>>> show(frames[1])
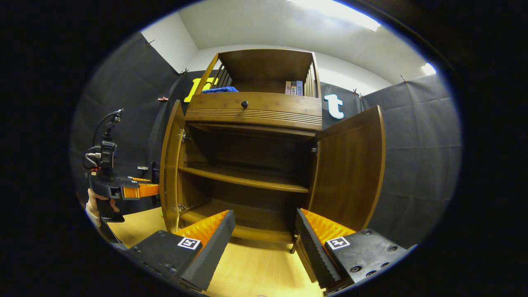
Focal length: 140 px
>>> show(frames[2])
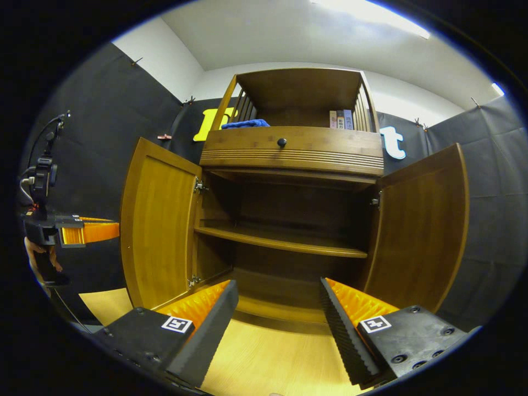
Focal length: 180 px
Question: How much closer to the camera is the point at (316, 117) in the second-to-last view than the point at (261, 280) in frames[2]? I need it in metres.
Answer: 0.311 m.

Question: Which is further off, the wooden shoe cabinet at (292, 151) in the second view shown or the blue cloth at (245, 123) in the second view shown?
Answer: The blue cloth.

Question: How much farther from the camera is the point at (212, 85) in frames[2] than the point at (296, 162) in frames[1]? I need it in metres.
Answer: 0.715 m.

